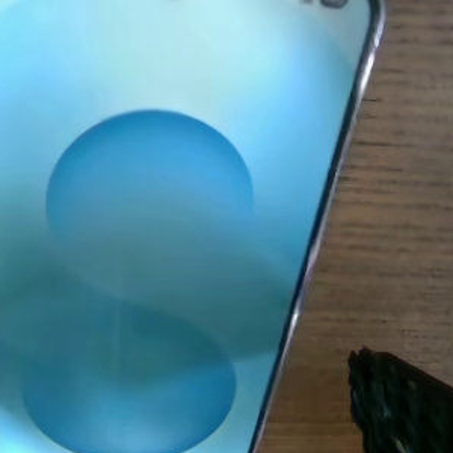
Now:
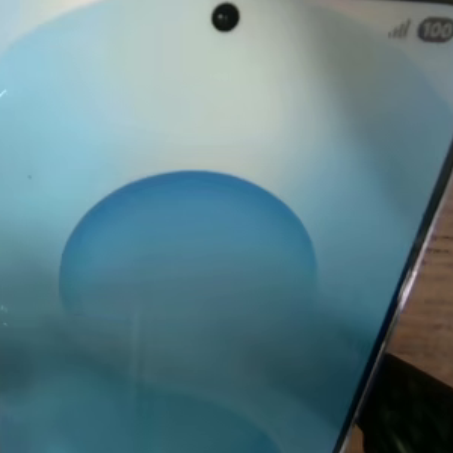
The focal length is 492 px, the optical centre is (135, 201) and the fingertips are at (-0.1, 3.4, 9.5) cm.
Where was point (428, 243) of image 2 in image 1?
[339, 173]
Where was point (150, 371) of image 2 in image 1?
[114, 288]
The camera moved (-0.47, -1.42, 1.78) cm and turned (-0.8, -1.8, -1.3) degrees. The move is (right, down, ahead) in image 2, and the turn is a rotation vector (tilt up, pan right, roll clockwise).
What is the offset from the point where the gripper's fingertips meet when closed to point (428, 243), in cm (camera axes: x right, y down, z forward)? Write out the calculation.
In image 1: (339, 173)
Lens distortion: small
Without the rotation = (339, 173) rotated by (0.8, 1.8, 1.3) degrees = (358, 171)
Shift in y = 171 - 243 = -72 px
Pixels from centre = 171 - 201 = -30 px
Depth = (focal length × move down - pixels from centre × move ahead) / shift = (492 × (-1.42) - (-30) × 1.78) / (-72) = (-698.64 - (-53.4)) / (-72) = -645.24 / (-72) = 9.0 cm
Right of the camera = (x - centre x) × depth / focal length = (428 - 135) × 9.0 / 492 = 5.4 cm
Down from the camera = (y - centre y) × depth / focal length = (243 - 201) × 9.0 / 492 = 0.8 cm
Offset = (right, down, depth) - fingertips = (5.4, 0.8, 9.0) - (-0.1, 3.4, 9.5) = (5.5, -2.6, -0.5) cm
Would the fingertips close on that exact spot? no
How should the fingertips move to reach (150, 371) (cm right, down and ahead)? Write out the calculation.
In image 1: (114, 288)
Lens distortion: small
Without the rotation = (114, 288) rotated by (0.8, 1.8, 1.3) degrees = (128, 281)
Shift in y = 281 - 371 = -90 px
Pixels from centre = 281 - 201 = 80 px
Depth = (focal length × move down - pixels from centre × move ahead) / shift = (492 × (-1.42) - 80 × 1.78) / (-90) = (-698.64 - 142.4) / (-90) = -841.04 / (-90) = 9.3 cm
Right of the camera = (x - centre x) × depth / focal length = (150 - 135) × 9.3 / 492 = 0.3 cm
Down from the camera = (y - centre y) × depth / focal length = (371 - 201) × 9.3 / 492 = 3.2 cm
Offset = (right, down, depth) - fingertips = (0.3, 3.2, 9.3) - (-0.1, 3.4, 9.5) = (0.4, -0.2, -0.2) cm
Would the fingertips close on that exact spot? yes
